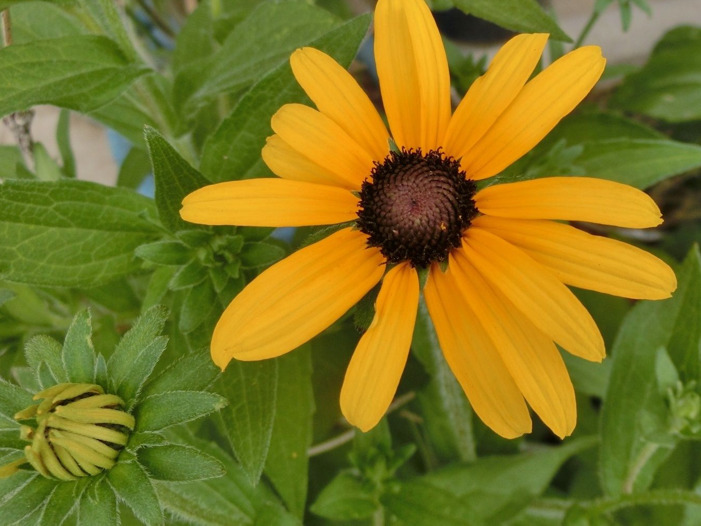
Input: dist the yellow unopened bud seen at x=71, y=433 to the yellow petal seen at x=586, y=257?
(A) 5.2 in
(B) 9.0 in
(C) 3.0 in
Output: (C) 3.0 in
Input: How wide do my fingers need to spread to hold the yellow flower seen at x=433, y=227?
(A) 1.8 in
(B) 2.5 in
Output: (B) 2.5 in
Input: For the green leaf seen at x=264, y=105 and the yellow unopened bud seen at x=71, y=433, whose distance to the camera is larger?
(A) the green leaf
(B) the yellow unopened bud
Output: (A) the green leaf
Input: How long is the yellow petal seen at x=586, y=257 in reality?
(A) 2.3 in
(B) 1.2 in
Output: (B) 1.2 in
